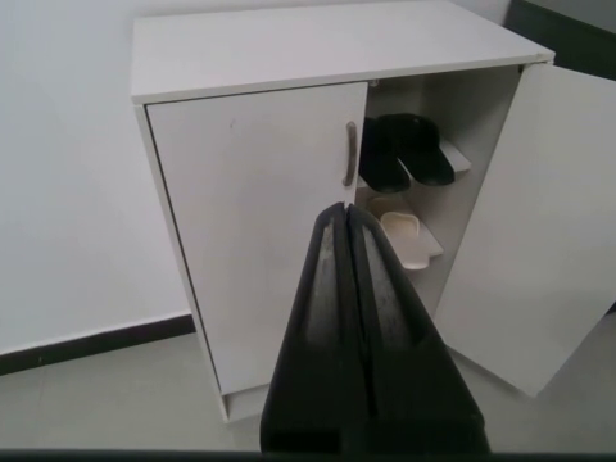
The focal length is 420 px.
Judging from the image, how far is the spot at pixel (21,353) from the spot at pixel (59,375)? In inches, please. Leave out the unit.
3.8
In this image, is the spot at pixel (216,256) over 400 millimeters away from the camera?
Yes
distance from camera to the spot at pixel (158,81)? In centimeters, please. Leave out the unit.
41.2
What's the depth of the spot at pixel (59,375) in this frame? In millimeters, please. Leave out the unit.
986
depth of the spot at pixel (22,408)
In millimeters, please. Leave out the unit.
934
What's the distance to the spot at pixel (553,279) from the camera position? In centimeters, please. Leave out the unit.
65.6
